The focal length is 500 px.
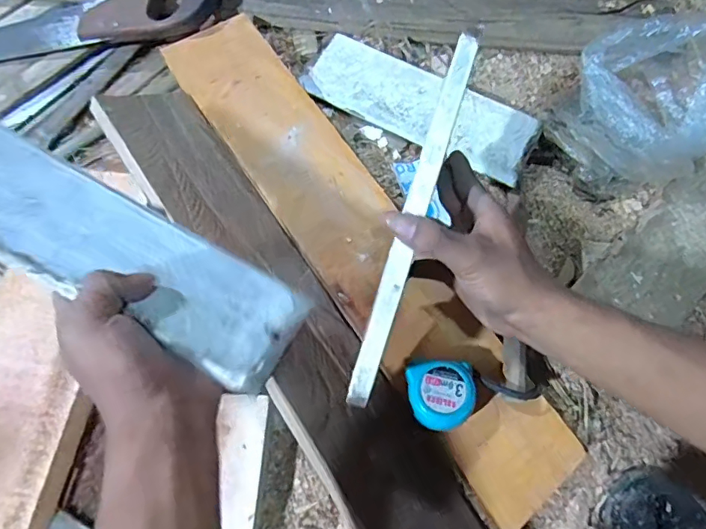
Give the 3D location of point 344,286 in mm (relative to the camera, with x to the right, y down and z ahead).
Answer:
(-7, 21, 471)

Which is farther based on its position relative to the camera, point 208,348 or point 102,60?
point 102,60

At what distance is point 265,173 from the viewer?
506 millimetres

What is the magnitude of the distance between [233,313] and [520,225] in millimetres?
313

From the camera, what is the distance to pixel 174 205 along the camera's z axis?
46.6cm

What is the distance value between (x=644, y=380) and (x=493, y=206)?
155 millimetres

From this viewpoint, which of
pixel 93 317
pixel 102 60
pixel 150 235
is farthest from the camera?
pixel 102 60

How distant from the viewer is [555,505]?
439mm

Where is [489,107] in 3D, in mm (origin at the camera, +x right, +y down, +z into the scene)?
(149, -172, 530)

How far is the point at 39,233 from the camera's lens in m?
0.318

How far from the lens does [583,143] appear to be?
481mm

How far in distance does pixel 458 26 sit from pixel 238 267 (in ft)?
1.300

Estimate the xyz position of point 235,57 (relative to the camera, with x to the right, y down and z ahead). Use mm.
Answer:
(-124, -223, 549)

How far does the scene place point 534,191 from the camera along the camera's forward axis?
51.9 cm

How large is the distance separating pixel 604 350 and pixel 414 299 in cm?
19.4

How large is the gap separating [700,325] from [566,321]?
0.257 m

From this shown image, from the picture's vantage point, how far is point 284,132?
0.521 meters

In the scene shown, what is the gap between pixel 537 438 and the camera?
0.429 m

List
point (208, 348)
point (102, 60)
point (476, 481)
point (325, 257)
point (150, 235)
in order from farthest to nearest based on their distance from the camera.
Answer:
1. point (102, 60)
2. point (325, 257)
3. point (476, 481)
4. point (150, 235)
5. point (208, 348)

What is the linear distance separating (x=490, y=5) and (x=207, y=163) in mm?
373

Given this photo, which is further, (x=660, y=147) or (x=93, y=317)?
(x=660, y=147)

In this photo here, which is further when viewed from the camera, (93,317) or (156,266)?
(156,266)

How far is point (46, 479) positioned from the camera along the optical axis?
1.443 ft
